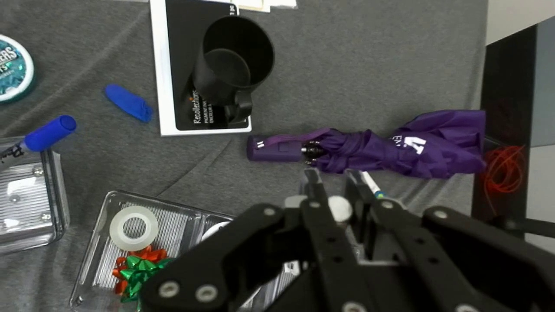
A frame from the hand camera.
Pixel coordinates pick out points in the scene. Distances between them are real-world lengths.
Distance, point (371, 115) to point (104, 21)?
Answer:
Roughly 42.0 centimetres
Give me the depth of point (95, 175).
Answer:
Roughly 38.7 centimetres
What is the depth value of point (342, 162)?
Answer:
Roughly 46.9 centimetres
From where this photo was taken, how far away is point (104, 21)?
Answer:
Roughly 40.6 centimetres
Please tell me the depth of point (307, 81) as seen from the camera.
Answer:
Roughly 50.7 centimetres
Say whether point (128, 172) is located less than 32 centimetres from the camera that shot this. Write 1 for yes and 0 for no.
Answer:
0
